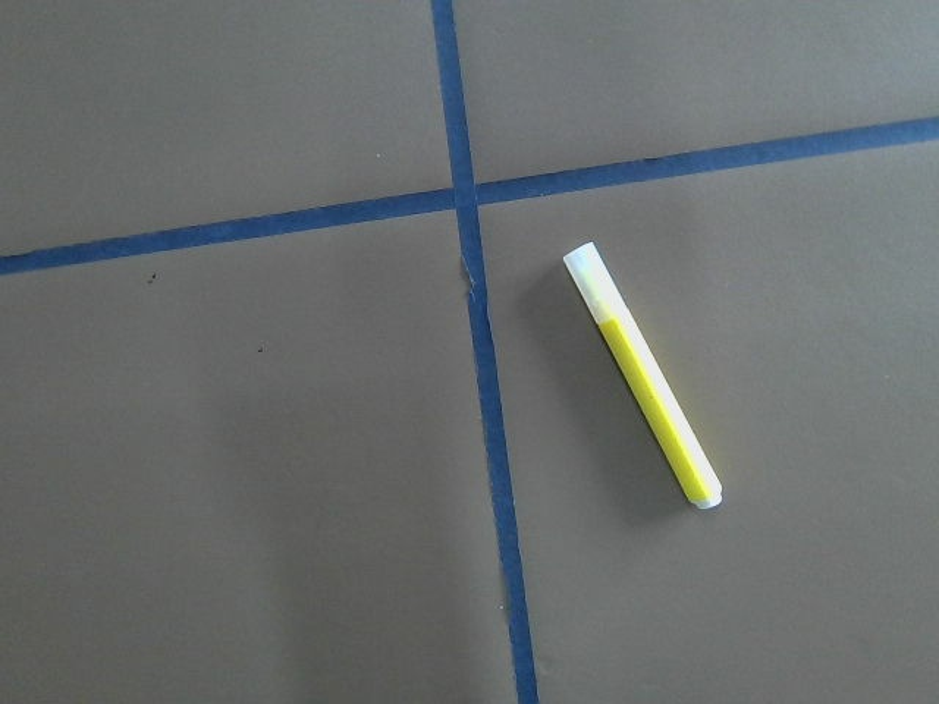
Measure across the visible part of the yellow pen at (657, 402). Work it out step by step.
Real size ≈ 13.2 cm
Edge pixels: (577, 248), (712, 507)
Size in pixels = √((712 - 577)² + (507 - 248)²) = 292 px
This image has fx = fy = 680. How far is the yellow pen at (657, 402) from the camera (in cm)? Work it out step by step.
Depth = focal length × real size / size in pixels = 680 × 13.2 / 292 = 30.7 cm
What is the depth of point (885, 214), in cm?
30.8
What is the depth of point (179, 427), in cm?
33.7
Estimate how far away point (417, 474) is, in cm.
32.8
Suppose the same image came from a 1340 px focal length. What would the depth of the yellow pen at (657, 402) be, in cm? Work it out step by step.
Depth = focal length × real size / size in pixels = 1340 × 13.2 / 292 = 60.6 cm
